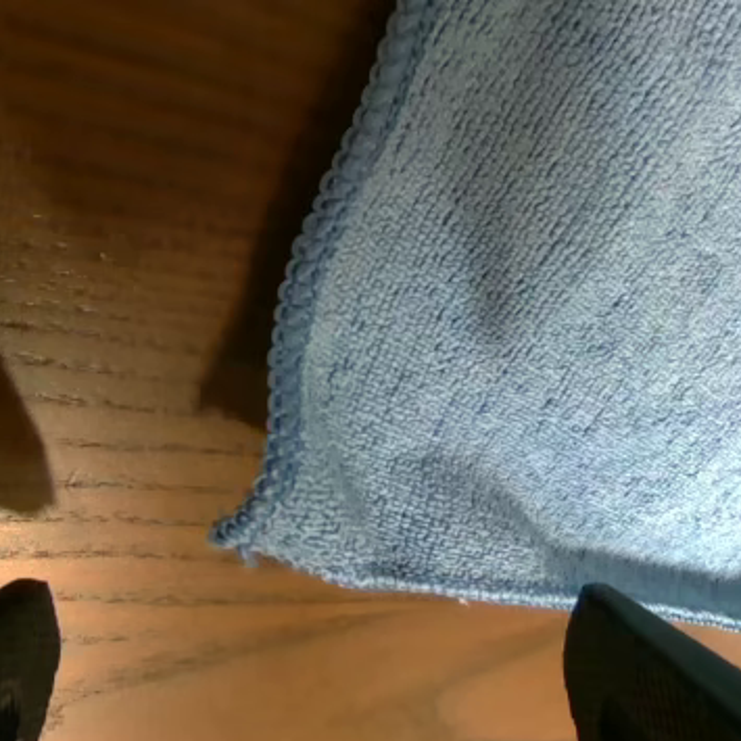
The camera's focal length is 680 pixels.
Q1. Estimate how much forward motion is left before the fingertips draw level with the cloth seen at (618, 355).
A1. It's 5 centimeters.

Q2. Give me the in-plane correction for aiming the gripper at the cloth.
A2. Move 6 centimeters to the right and 2 centimeters up.

